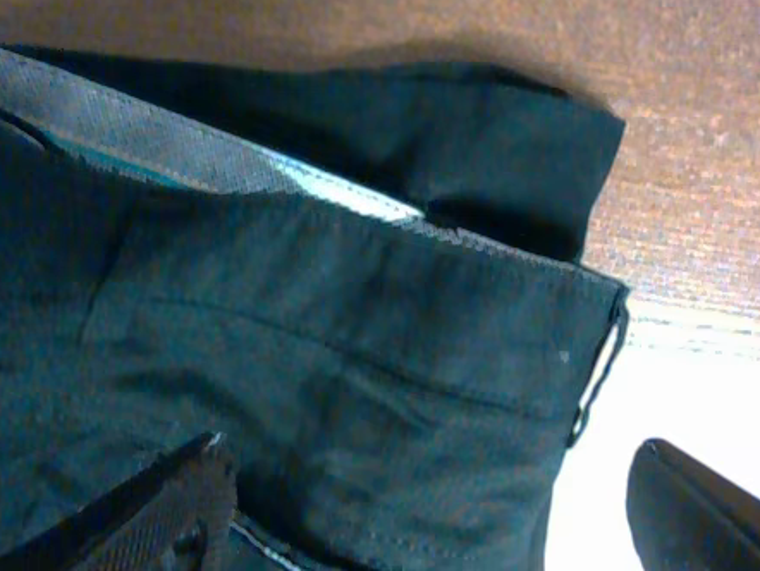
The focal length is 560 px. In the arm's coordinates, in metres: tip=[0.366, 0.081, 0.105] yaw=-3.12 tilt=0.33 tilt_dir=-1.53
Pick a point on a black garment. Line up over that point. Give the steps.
Black garment: pixel (128, 312)
Spot straight below the gripper: (432, 346)
Error right in the image: about -0.102 m
Error up in the image: about 0.008 m
Image right, in the arm's axes = (cos(yaw), sin(yaw)) = (cos(-3.12), sin(-3.12)) = (-1.000, -0.022)
Image up, in the arm's axes = (-sin(yaw), cos(yaw)) = (0.022, -1.000)
Move = error right * image right + error up * image up = -0.102 * (-1.000, -0.022) + 0.008 * (0.022, -1.000) = (0.102, -0.006) m
New position = tip + move = (0.366, 0.081) + (0.102, -0.006) = (0.468, 0.075) m
Length of the move = sqrt(0.102^2 + (-0.006)^2) = 0.102 m
Lined up before the move (within 0.02 m)? 0.102 >= 0.02, so no
